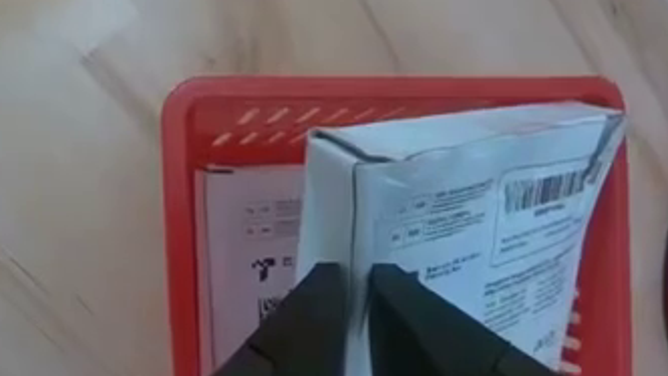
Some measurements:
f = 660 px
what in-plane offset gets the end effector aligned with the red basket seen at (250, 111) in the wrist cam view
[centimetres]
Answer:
2 centimetres to the left, 2 centimetres up
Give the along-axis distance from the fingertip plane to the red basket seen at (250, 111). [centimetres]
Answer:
4 centimetres
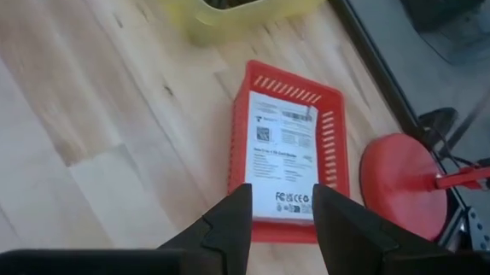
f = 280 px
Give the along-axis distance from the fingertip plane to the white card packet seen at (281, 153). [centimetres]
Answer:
14 centimetres
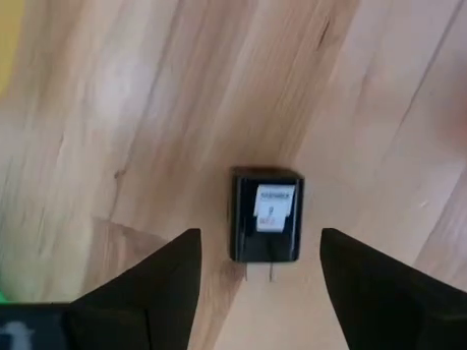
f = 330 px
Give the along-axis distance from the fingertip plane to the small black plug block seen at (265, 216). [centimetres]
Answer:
3 centimetres
